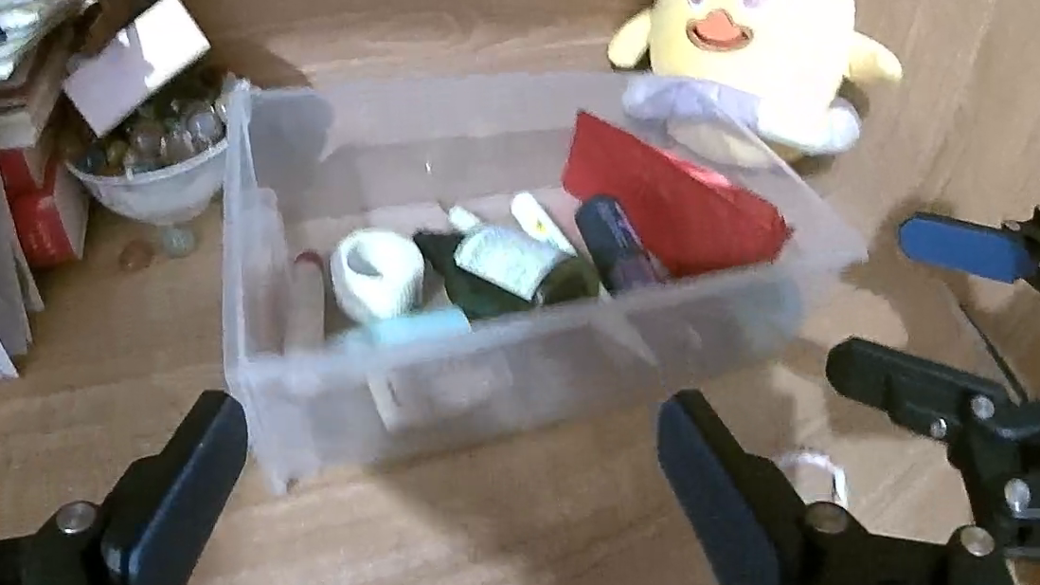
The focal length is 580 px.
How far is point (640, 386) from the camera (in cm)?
22.8
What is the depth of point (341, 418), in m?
0.174
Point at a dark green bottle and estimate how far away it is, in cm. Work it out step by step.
Pixel: (492, 267)
Edge pixels: (442, 276), (584, 260)
Apparent span = sqrt((584 - 442)^2 + (276 - 260)^2) = 143 px
Physical span ≈ 6.0 cm
Depth = focal length * physical span / apparent span = 580 * 6.0 / 143 = 24.3 cm
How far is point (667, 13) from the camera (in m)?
0.366
